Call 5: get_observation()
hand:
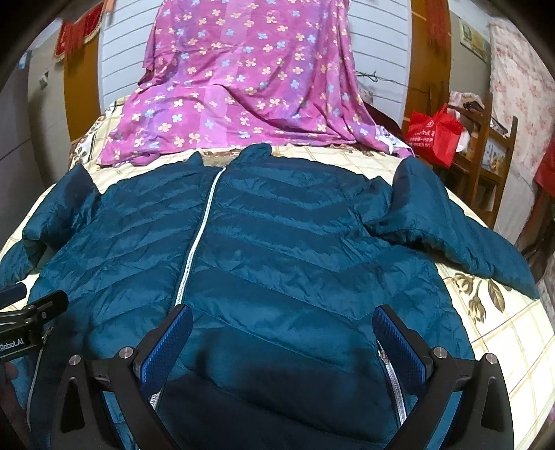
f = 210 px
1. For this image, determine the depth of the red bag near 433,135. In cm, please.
75.4 cm.
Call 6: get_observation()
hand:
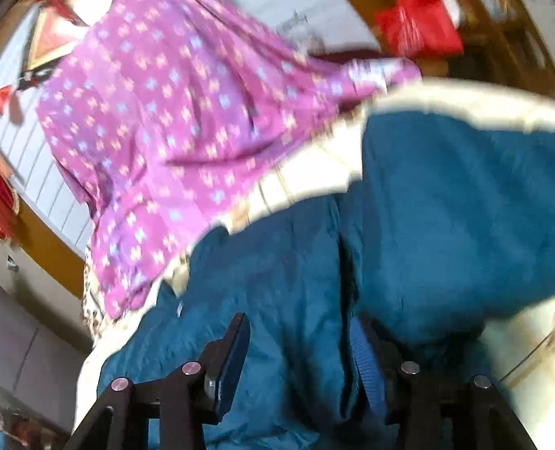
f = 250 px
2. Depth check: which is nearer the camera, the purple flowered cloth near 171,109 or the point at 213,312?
The point at 213,312.
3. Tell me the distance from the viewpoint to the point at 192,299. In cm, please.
32.9 cm.
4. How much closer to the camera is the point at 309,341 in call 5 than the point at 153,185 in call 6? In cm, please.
61.1 cm.
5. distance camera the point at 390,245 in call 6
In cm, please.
12.8 cm.
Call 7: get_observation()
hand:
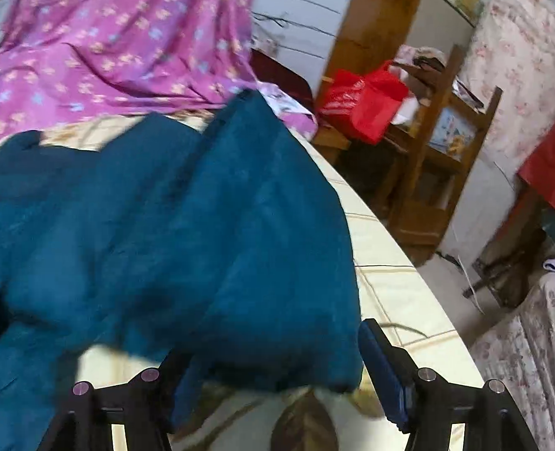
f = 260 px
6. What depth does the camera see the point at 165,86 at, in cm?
65.6 cm.
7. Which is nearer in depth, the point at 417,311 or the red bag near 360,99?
The point at 417,311.
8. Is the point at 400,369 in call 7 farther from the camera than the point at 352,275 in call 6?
No.
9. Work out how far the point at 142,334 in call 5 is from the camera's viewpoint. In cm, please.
14.3 cm.
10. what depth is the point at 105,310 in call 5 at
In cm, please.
15.2 cm.
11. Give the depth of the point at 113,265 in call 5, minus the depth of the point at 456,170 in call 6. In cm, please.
7.1 cm.
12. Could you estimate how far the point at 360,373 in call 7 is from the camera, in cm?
14.8 cm.
